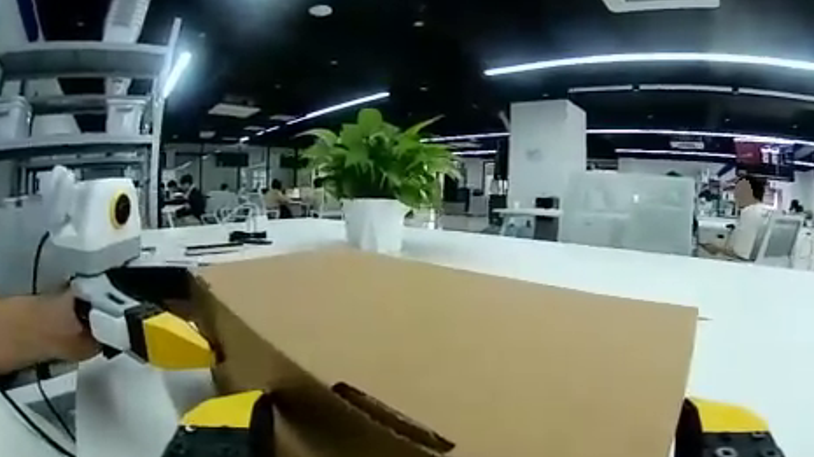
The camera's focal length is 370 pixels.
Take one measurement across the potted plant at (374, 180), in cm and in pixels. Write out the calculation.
True span ≈ 27.2 cm
Edges: (337, 199), (442, 146)
Apparent span = sqrt((442 - 337)^2 + (199 - 146)^2) = 118 px
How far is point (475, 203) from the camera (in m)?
5.41
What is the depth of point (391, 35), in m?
3.30
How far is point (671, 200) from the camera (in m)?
1.02
